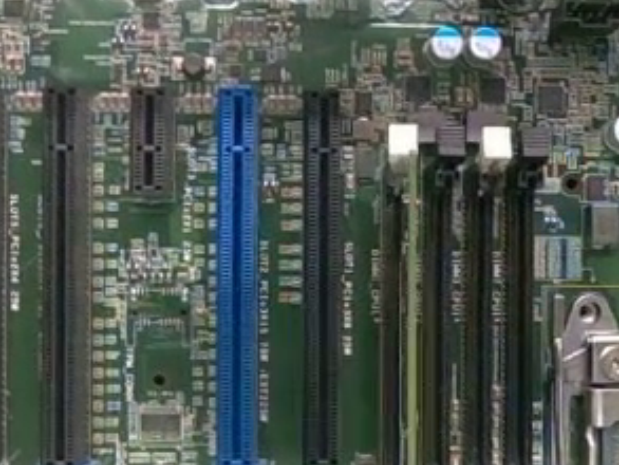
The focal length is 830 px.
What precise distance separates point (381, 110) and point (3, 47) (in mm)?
94

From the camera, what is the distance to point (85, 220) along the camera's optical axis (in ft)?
0.683

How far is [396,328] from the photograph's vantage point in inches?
8.11

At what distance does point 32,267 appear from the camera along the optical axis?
0.684 feet

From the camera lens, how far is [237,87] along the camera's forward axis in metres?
0.203

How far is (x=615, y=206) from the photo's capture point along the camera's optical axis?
0.675 feet

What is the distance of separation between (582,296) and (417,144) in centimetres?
5.7

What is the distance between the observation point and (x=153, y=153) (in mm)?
203

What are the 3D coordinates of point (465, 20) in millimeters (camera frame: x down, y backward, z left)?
(-54, -212, -40)

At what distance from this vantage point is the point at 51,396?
20.2 cm

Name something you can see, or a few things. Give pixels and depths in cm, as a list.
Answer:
- ram (413, 364): 19.8 cm

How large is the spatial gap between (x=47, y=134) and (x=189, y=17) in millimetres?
45

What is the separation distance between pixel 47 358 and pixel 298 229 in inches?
2.70

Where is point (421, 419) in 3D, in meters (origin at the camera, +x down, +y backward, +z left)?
(0.046, -0.203, -0.028)

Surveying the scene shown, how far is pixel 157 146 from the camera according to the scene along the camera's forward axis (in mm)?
202
